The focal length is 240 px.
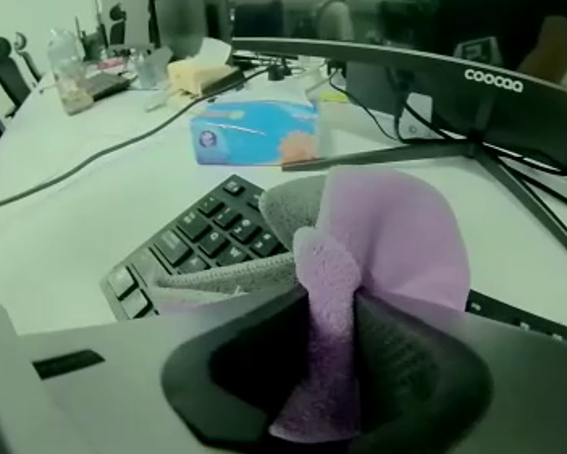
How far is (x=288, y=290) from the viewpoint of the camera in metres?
0.10

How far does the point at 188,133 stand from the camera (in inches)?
13.65

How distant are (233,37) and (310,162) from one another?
0.672ft

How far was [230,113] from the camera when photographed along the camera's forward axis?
25.2 cm

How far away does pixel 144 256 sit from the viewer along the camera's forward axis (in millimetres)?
164

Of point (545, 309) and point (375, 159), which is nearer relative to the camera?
point (545, 309)

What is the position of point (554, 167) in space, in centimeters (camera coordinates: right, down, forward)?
(33.2, -5.5, 18.5)

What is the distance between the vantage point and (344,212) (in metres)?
0.11

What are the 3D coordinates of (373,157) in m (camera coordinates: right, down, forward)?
(0.095, -0.072, 0.239)

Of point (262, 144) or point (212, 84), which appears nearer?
point (262, 144)

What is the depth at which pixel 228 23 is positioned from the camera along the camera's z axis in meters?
0.52

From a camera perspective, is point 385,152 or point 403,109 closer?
point 385,152

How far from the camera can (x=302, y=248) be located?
0.347 ft

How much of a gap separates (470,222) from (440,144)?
97 millimetres

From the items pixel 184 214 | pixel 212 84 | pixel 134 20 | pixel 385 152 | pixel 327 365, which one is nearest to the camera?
pixel 327 365

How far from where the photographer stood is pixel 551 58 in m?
0.08

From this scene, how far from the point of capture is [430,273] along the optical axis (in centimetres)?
10.7

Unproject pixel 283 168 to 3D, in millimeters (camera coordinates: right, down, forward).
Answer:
(-1, -61, 256)

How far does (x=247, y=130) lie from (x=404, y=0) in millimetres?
191

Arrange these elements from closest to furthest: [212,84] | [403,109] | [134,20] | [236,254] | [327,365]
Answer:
[327,365] < [236,254] < [403,109] < [212,84] < [134,20]

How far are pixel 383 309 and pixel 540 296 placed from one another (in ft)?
0.50

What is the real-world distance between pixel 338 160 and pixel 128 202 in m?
0.23

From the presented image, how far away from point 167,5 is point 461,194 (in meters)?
0.98
